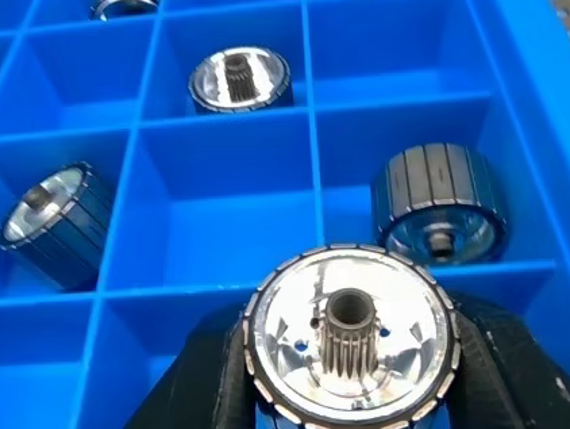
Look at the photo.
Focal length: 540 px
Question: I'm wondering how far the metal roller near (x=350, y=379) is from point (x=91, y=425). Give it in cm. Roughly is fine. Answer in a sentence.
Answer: In the real scene, point (x=91, y=425) and the metal roller near (x=350, y=379) are separated by 6 centimetres, point to point.

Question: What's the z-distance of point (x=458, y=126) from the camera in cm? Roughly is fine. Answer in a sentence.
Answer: Point (x=458, y=126) is at a depth of 15 centimetres.

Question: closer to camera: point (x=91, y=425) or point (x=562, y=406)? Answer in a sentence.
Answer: Looking at point (x=91, y=425) and point (x=562, y=406), the camera sits closer to point (x=562, y=406).

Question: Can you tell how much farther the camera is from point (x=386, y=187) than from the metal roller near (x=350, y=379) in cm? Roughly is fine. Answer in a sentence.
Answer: The depth of point (x=386, y=187) minus the depth of the metal roller near (x=350, y=379) comes out to 6 centimetres.

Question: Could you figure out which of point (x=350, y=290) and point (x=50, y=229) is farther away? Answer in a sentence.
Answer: Of point (x=350, y=290) and point (x=50, y=229), the camera is farther from point (x=50, y=229).

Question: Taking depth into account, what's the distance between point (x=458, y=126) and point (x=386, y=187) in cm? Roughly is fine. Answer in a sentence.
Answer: The straight-line distance between point (x=458, y=126) and point (x=386, y=187) is 3 centimetres.

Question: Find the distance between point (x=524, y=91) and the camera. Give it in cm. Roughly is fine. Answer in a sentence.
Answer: Measured from the camera, point (x=524, y=91) is 13 centimetres away.

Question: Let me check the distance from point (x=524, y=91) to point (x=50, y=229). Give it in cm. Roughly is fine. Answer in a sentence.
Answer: Point (x=524, y=91) and point (x=50, y=229) are 13 centimetres apart.

